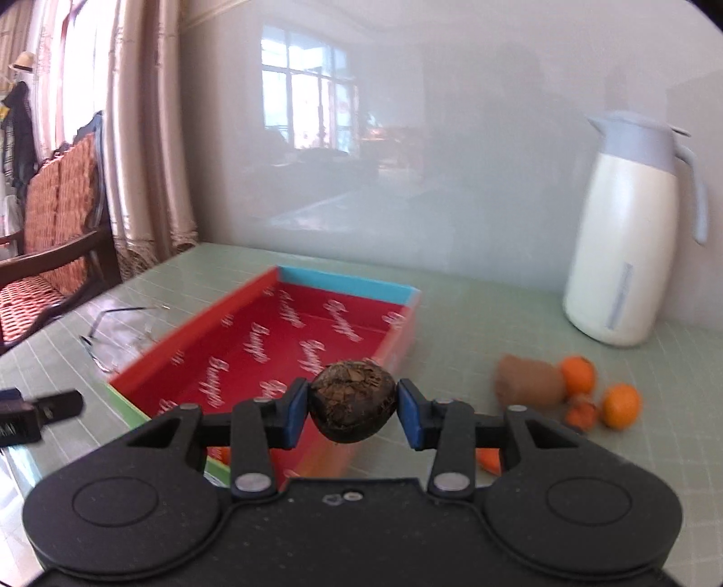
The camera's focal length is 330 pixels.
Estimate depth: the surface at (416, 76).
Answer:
40.6 centimeters.
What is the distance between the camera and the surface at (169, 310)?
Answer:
41.4 centimeters.
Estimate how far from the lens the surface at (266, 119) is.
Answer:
54.8 centimeters.
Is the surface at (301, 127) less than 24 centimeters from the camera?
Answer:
No.
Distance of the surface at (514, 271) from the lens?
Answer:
46.8 centimeters.
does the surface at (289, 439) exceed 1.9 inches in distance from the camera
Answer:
Yes.
